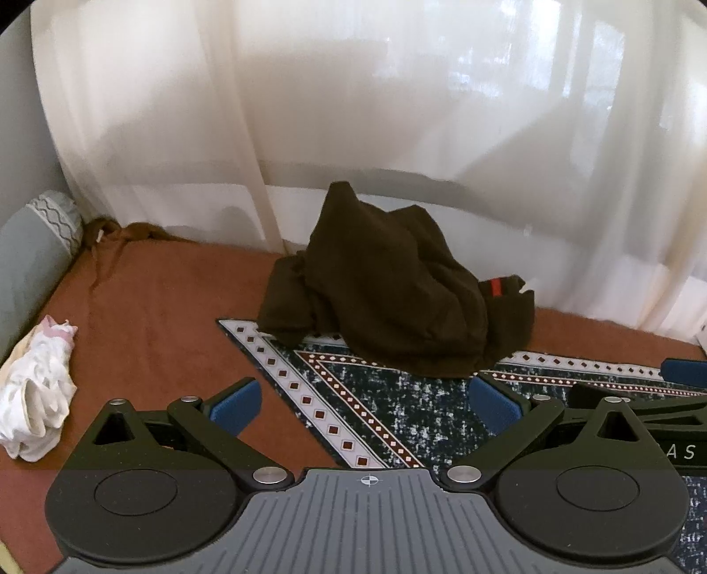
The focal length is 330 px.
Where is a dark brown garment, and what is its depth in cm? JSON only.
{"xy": [389, 292], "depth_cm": 34.1}
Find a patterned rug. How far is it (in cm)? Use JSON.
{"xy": [398, 411], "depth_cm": 31.6}
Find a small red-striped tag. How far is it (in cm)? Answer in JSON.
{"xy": [496, 287], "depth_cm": 38.5}
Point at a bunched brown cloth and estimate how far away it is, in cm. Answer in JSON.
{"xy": [115, 230], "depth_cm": 53.6}
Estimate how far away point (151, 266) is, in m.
0.466
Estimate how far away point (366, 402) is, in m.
0.322
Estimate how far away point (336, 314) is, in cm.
37.3
